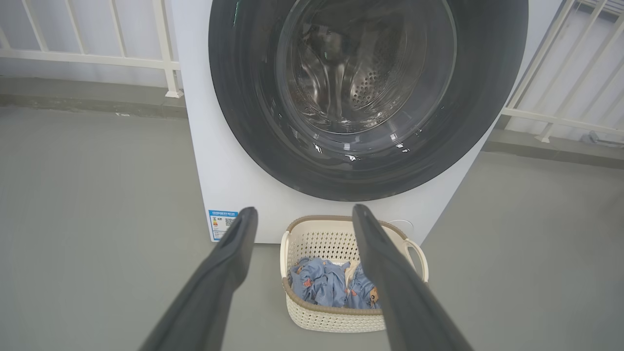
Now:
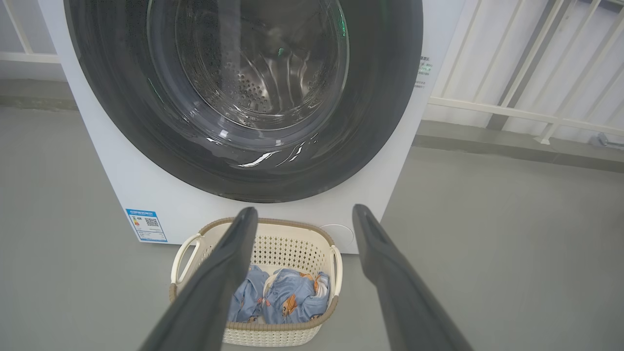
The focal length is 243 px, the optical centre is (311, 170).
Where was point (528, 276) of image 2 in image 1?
[553, 260]
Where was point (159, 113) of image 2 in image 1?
[271, 120]
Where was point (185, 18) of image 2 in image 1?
[307, 32]
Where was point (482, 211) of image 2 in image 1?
[504, 205]
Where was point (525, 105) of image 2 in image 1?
[527, 106]
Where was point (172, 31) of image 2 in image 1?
[294, 44]
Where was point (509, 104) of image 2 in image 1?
[515, 105]
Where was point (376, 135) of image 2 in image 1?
[465, 140]
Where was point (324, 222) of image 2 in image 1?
[391, 218]
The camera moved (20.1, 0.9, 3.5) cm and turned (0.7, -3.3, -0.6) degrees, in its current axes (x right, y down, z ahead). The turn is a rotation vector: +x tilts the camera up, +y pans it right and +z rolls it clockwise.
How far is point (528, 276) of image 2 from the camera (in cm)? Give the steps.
In image 1: (553, 260)
Lens distortion: too large to triangulate
Depth: about 65.3 cm
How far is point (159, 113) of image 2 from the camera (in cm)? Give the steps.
In image 1: (271, 120)
Lens distortion: small
With the camera's turn undone = (271, 120) rotated by (-0.7, 3.3, 0.6) degrees = (286, 123)
Parallax in x = 286 - 159 = 127 px
Pixels from centre = 286 - 311 = -25 px
Depth = (focal length * move right - pixels from centre * move ahead) / parallax = (243 * 20.1 - (-25) * 3.5) / 127 = (4884.3 - (-87.5)) / 127 = 4971.8 / 127 = 39.1 cm
